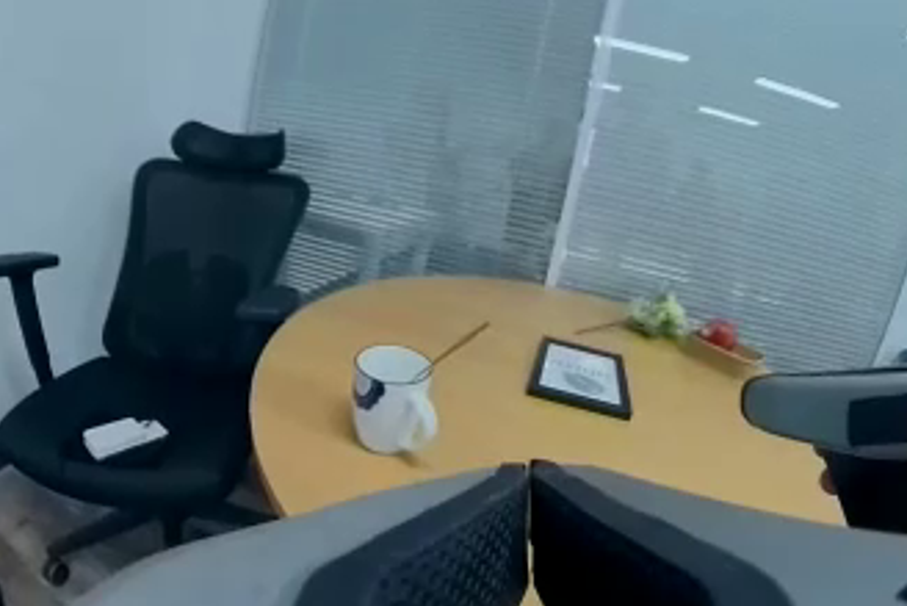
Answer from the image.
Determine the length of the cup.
10.6 centimetres
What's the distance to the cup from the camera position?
37.4 centimetres
